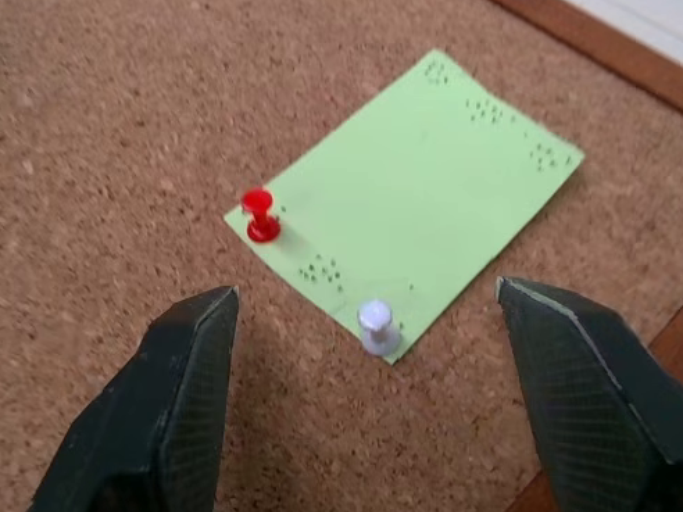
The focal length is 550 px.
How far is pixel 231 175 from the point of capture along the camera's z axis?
5.28 inches

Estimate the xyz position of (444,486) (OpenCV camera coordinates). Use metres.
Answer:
(0.019, 0.042, 0.100)

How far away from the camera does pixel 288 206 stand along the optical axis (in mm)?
130

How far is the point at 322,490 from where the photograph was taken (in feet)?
0.32

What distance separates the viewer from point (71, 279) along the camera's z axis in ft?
0.38

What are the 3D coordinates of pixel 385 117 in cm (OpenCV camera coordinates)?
(1.2, -3.8, 14.8)

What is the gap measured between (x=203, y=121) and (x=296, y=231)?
0.04 m

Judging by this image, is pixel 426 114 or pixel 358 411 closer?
pixel 358 411

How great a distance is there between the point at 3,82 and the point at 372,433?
13.5 cm

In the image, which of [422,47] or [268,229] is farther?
[422,47]

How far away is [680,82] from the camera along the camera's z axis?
0.528ft

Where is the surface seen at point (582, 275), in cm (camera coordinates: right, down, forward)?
(5.4, 0.4, 12.5)

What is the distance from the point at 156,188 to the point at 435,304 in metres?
0.07

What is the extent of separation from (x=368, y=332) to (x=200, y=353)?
37mm

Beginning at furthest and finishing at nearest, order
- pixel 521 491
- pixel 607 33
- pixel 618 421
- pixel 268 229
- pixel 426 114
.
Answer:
1. pixel 607 33
2. pixel 426 114
3. pixel 268 229
4. pixel 521 491
5. pixel 618 421

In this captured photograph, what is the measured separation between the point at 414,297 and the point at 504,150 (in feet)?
0.17

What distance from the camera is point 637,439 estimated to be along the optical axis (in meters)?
0.07

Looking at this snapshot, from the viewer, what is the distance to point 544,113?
0.15m

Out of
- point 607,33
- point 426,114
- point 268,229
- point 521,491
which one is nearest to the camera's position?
point 521,491

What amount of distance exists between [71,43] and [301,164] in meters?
0.08

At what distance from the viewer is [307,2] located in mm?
174

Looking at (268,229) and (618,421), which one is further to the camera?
(268,229)

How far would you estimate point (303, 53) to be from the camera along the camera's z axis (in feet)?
0.53
